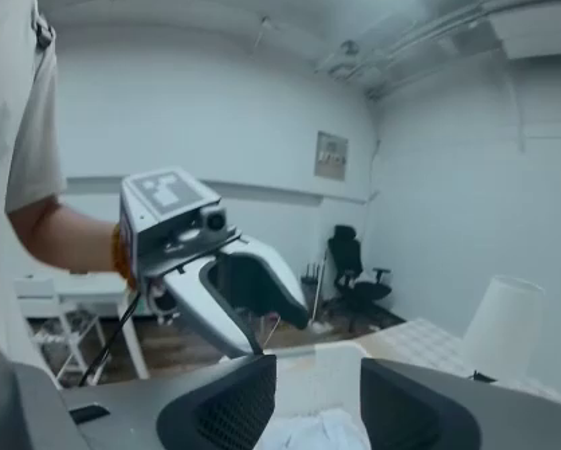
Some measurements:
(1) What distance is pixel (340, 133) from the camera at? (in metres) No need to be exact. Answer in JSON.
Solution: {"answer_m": 2.2}
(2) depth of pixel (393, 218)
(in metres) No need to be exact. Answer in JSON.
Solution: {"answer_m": 2.1}
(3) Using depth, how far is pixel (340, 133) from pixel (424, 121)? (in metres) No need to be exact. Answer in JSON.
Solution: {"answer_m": 0.9}
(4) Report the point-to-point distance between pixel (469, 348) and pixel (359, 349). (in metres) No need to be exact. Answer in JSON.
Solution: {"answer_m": 0.2}
